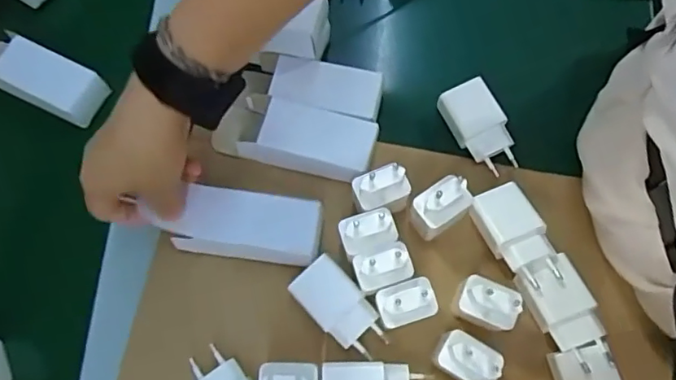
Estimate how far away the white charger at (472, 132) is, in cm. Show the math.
Edges: (446, 90), (497, 177)
Actual span ≈ 8.3 cm
Span in pixels = √((497 - 446)² + (177 - 90)²) = 101 px
Focal length ≈ 540 px
Distance from the camera = focal length × actual span / span in pixels = 540 × 8.3 / 101 = 44.4 cm
